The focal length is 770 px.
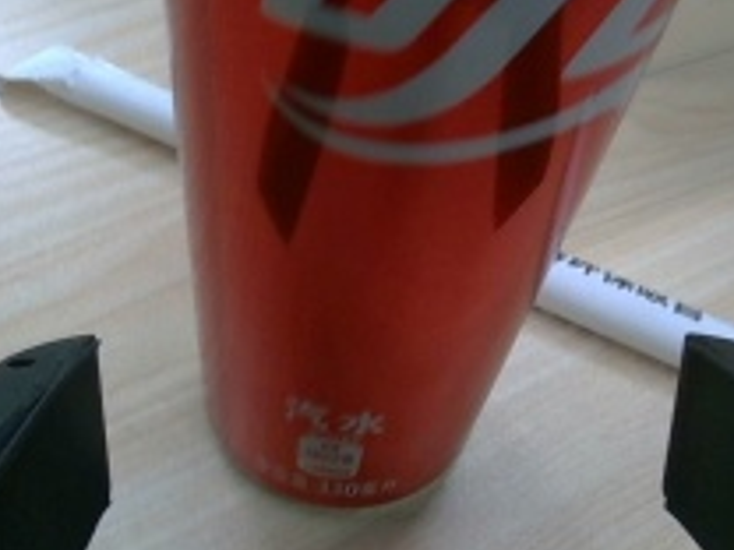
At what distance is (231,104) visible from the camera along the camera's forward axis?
0.08 m

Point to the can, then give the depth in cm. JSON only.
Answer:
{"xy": [396, 206], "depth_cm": 8.6}

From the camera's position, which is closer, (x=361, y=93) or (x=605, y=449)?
(x=361, y=93)

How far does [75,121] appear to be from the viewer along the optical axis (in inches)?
8.38

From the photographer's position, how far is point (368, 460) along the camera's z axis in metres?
0.13

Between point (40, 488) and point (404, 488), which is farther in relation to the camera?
point (404, 488)

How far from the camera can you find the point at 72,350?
0.09 meters

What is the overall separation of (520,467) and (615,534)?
23 millimetres

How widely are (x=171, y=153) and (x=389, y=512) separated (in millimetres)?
115

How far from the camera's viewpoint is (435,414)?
0.407 feet

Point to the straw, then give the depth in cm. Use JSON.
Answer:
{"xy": [644, 315], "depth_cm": 17.7}

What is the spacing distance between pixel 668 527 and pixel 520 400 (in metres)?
0.04

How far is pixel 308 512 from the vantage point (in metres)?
0.15

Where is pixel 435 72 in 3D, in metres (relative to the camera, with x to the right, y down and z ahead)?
(0.006, -0.019, 0.074)

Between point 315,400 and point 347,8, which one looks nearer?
point 347,8

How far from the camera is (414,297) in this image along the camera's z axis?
98mm

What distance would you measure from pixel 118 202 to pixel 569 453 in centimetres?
12.6

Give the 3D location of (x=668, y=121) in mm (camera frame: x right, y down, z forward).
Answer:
(91, -46, 241)

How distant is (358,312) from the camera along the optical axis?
10.0 cm
